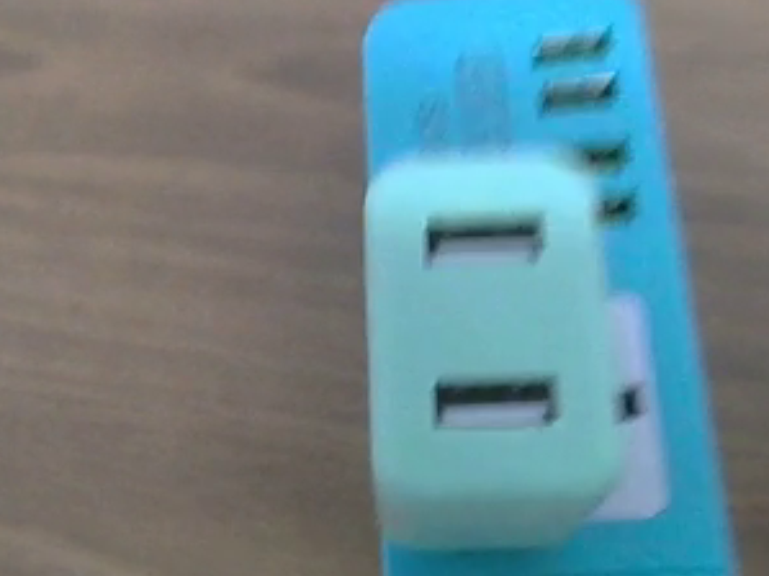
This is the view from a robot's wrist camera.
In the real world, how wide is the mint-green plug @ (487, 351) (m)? 0.028 m
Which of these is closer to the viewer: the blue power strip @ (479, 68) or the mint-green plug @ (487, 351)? the mint-green plug
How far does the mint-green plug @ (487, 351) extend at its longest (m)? 0.053 m
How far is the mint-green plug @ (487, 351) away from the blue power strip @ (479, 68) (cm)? 7.3 cm
